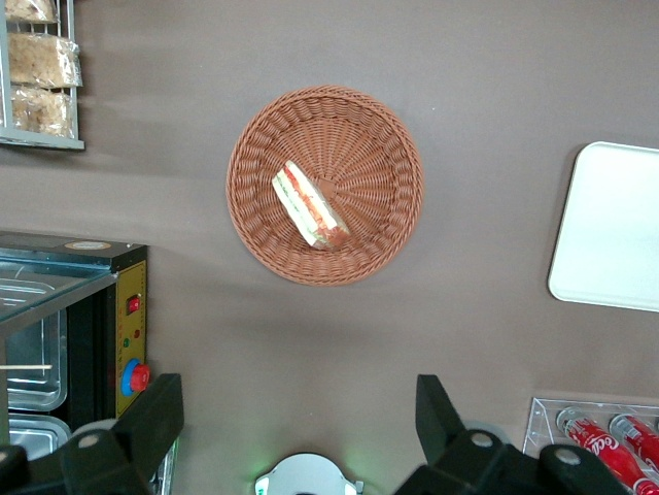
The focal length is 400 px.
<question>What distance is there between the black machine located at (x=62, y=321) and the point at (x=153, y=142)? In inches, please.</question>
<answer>Roughly 11.6 in.</answer>
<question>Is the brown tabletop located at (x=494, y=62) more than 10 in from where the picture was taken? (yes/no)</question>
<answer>yes</answer>
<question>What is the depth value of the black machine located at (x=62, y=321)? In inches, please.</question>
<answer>About 21.7 in from the camera.</answer>
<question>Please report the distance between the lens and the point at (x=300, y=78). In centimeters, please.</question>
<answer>61.4 cm.</answer>
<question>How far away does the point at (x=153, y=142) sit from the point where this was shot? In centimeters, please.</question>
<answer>62.9 cm from the camera.</answer>
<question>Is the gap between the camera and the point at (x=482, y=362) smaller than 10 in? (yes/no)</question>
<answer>no</answer>
